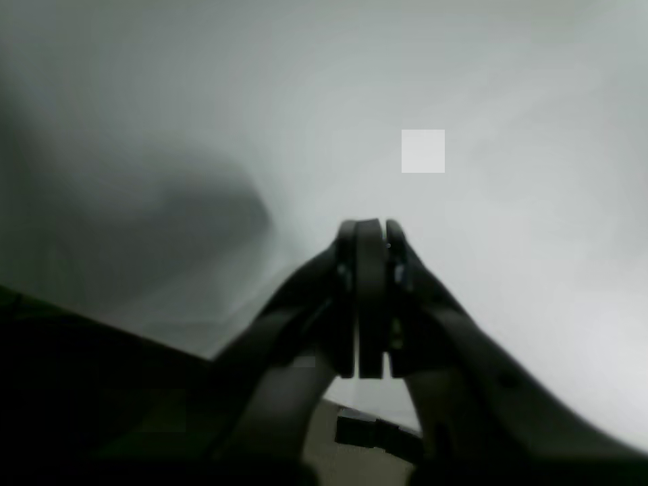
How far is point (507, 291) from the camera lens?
0.537 feet

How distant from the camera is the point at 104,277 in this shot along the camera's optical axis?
0.22 m

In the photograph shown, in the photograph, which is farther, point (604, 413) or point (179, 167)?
point (179, 167)

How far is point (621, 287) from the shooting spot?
153 millimetres

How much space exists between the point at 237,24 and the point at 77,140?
0.379ft

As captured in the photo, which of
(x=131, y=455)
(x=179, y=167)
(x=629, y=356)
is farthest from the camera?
(x=179, y=167)

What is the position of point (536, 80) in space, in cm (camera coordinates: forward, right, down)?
(17.1, 10.5, -8.1)

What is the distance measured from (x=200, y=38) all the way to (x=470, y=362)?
229 mm

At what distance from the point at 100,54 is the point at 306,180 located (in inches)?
6.04

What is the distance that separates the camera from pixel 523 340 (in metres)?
0.16

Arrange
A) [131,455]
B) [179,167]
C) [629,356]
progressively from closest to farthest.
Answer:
[131,455] → [629,356] → [179,167]

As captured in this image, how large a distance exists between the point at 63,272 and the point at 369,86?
0.20m

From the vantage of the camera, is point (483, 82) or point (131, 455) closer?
point (131, 455)

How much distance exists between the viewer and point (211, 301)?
0.20 meters

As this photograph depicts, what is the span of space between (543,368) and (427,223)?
85 mm

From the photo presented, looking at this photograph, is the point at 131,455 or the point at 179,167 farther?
the point at 179,167

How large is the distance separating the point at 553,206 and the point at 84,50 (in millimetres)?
281

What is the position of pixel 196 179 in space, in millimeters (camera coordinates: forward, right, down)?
(209, -68, -35)

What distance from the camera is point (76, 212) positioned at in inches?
8.89

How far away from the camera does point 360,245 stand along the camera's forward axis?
99 mm

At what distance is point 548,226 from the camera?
163mm

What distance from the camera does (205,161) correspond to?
8.21 inches

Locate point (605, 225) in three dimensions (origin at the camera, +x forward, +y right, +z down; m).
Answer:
(0.157, 0.131, -0.008)
